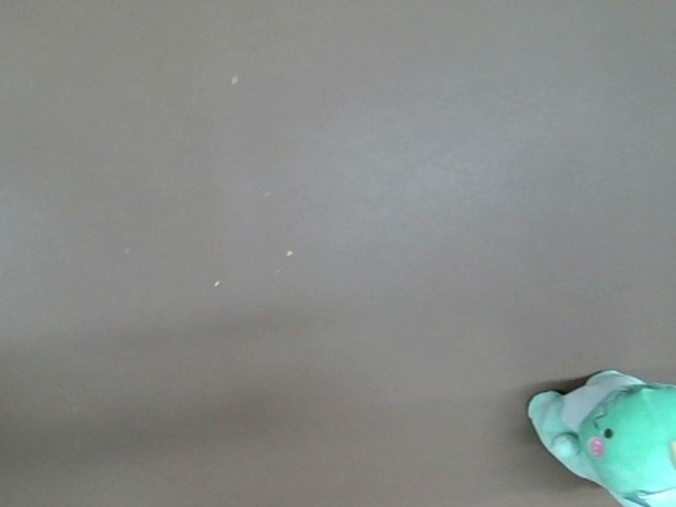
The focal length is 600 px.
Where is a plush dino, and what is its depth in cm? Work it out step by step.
Pixel: (635, 449)
Opposite edges: (601, 485), (669, 385)
Size in the image = √((669 − 601)² + (485 − 385)²) = 121 px
Physical size ≈ 9.8 cm
Distance from the camera = focal length × physical size / size in the image = 600 × 9.8 / 121 = 48.6 cm
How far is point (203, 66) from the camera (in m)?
0.580
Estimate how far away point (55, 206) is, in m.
0.601
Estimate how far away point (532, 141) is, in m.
0.586
